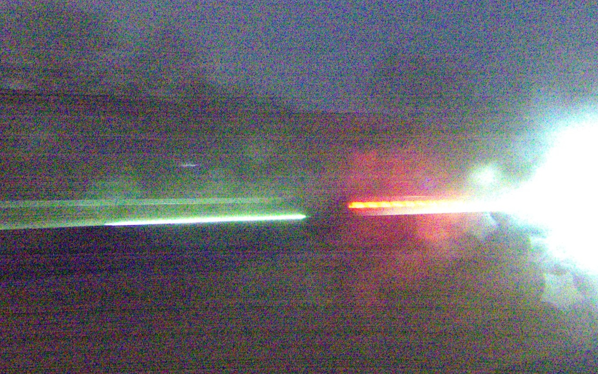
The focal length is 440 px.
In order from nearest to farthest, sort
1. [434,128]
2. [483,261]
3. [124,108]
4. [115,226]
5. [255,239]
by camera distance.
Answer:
[483,261], [115,226], [255,239], [124,108], [434,128]

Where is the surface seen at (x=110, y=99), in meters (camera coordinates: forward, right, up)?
(32.23, -13.25, 6.00)

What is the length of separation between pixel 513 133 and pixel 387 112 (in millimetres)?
16959

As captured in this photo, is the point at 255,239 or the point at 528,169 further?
the point at 528,169

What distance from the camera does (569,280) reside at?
4155 mm

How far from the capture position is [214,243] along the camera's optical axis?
465cm

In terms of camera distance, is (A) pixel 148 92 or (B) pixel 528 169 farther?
(B) pixel 528 169

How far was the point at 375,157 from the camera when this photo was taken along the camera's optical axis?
39.4m

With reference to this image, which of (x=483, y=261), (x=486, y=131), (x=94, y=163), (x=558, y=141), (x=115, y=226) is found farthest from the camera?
(x=558, y=141)

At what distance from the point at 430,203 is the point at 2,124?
31.7 meters

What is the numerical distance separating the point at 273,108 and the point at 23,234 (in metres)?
34.1

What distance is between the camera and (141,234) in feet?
14.2

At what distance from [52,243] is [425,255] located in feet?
10.4

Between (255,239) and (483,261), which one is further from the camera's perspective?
(255,239)

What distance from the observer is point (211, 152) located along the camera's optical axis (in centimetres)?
3315

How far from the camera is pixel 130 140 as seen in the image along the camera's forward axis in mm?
32748

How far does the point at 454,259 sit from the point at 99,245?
10.2ft

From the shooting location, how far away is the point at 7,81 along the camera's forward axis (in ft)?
97.0

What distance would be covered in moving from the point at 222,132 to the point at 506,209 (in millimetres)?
30913

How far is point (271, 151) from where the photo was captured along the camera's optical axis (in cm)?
3542

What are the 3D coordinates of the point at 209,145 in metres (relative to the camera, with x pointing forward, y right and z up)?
(34.74, -6.84, 3.10)

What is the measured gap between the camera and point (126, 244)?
14.0 feet

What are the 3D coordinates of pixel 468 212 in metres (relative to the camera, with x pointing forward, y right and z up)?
(6.33, 2.47, -0.35)
